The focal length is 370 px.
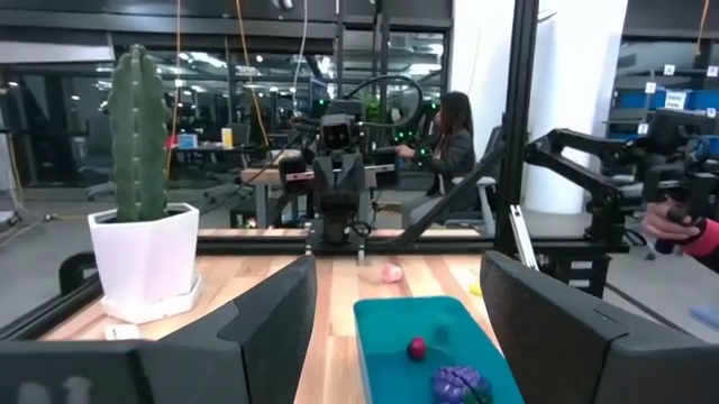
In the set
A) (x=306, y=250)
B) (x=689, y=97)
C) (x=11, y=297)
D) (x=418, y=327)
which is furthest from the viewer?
(x=689, y=97)

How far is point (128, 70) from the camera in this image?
47.3 cm

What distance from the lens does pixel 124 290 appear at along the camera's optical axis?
0.486m

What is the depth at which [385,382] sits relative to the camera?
39.4 centimetres

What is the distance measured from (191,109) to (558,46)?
4328mm

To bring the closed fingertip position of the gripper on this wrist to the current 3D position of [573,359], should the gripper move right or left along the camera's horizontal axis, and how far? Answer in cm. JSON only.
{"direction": "right", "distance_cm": 2.8}

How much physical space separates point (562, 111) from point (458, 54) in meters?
1.480

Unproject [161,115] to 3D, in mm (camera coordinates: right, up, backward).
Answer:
(-280, 125, -501)

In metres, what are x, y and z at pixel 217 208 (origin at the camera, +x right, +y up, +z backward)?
(-1.510, -0.028, -3.758)

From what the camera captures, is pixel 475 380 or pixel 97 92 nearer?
pixel 475 380

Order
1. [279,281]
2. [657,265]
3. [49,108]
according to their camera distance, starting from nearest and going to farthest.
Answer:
[279,281] < [657,265] < [49,108]

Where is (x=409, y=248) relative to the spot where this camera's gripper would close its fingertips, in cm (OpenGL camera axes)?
(9.0, -7.4, -68.0)

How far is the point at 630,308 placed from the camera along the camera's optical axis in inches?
92.25

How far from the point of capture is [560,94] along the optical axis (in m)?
3.943

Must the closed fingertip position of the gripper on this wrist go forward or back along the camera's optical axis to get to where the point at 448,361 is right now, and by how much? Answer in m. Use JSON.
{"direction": "forward", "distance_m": 0.316}

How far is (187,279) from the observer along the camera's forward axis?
53.3 centimetres

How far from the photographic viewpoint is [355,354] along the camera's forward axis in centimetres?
44.1

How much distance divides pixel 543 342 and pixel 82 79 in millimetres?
5658

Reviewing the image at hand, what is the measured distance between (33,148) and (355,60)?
402.1 centimetres

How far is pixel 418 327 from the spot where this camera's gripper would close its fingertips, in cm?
36.4

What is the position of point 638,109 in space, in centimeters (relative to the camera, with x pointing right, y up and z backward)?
(312.2, 109.1, -408.1)

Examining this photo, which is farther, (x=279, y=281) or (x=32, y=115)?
(x=32, y=115)

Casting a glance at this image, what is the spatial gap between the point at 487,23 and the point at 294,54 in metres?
2.424

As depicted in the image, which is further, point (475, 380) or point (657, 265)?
point (657, 265)

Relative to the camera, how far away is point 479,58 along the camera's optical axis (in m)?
4.514

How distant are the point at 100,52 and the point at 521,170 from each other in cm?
532.2

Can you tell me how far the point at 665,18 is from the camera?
164.14 inches
